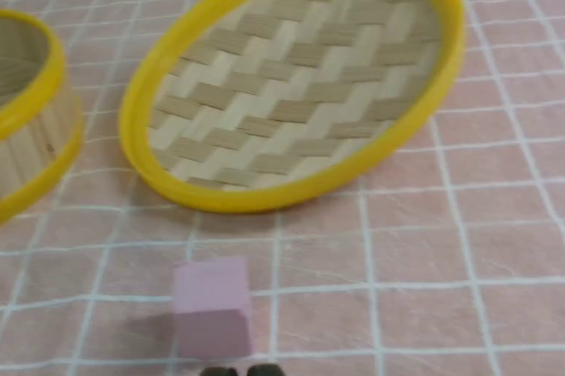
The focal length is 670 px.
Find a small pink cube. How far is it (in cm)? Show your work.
Position in the image: (212, 282)
Endpoints: (173, 310), (250, 306)
Size in the image = √((250 − 173)² + (310 − 306)²) = 77 px
True size ≈ 3.4 cm
Depth = focal length × true size ÷ size in the image = 670 × 3.4 ÷ 77 = 29.6 cm
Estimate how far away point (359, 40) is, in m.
0.444
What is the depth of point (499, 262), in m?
0.331
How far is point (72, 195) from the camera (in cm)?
43.1
